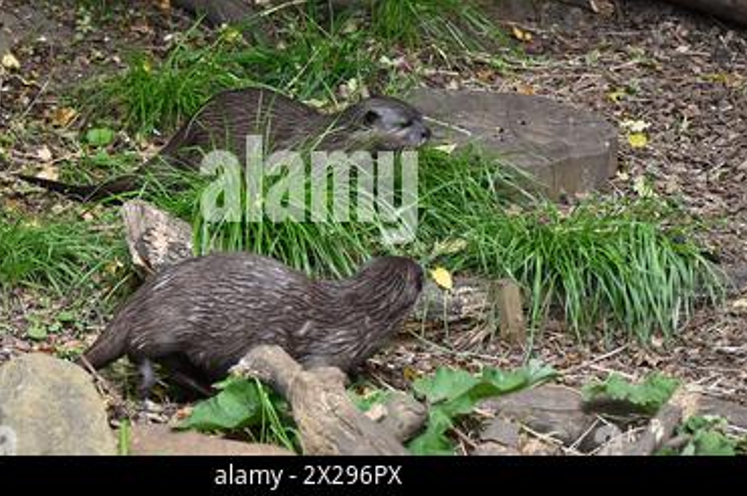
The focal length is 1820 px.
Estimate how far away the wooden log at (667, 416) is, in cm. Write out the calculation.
Edges: (697, 389), (637, 455)
Real span ~ 23.3 cm
Span in pixels = sqrt((697 - 637)**2 + (455 - 389)**2) = 89 px
Depth = focal length * real span / span in pixels = 1820 * 23.3 / 89 = 476.5 cm
